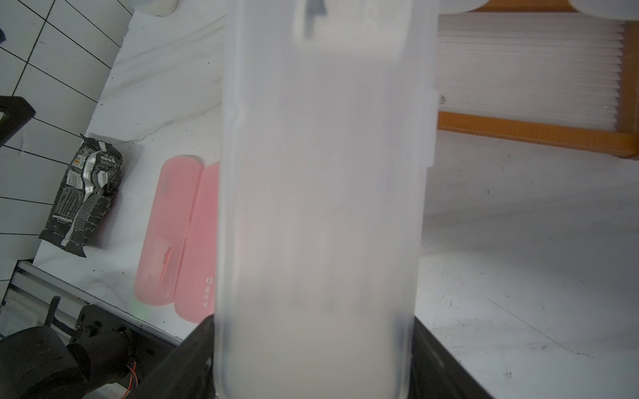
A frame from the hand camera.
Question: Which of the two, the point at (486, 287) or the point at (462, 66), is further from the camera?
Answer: the point at (462, 66)

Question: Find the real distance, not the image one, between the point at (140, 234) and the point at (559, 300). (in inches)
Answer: 22.8 inches

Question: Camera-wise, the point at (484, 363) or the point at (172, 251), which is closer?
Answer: the point at (484, 363)

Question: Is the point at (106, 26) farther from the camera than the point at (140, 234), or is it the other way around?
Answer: the point at (106, 26)

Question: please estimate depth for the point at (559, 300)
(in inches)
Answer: 9.5 inches

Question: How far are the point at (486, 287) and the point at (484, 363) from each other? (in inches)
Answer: 2.9 inches

